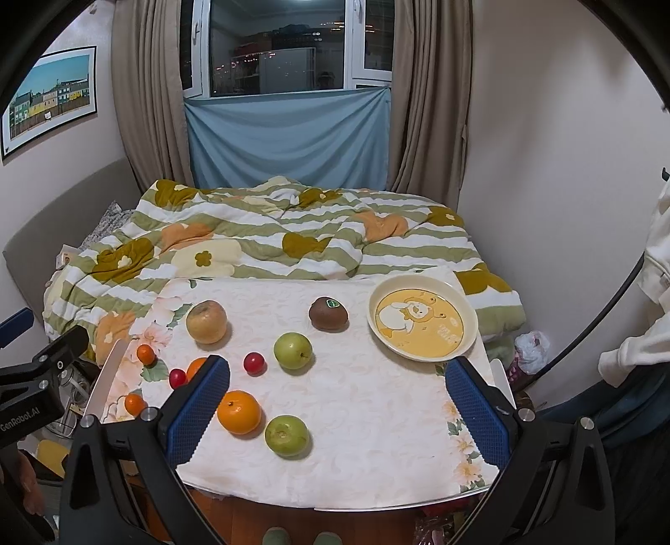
Which object lies further away from the lens, the spot at pixel x=242, y=460 or the spot at pixel x=349, y=366?
The spot at pixel x=349, y=366.
Report the point-to-point distance between the spot at pixel x=332, y=128 and the spot at pixel x=425, y=74.
65.9 cm.
What is the Euclidean distance between the spot at pixel x=436, y=116 and the spot at pixel x=404, y=214?
68.4 cm.
Along the viewing direction, how far away is the spot at pixel x=436, y=116?
113.4 cm.
Need depth of the spot at pixel x=332, y=128 from the camera.
135.8 cm.
